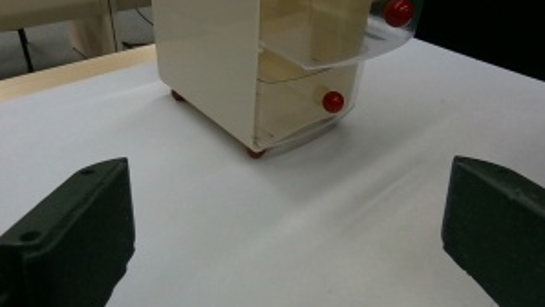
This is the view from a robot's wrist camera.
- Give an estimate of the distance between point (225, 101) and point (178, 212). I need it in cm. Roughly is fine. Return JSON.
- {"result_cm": 10}
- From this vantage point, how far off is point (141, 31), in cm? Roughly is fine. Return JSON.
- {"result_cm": 228}
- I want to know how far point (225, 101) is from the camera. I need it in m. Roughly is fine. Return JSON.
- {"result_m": 0.33}
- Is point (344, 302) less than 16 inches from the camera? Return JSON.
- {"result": true}
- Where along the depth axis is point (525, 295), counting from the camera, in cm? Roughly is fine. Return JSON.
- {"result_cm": 8}
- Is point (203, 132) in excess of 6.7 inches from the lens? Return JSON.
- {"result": true}
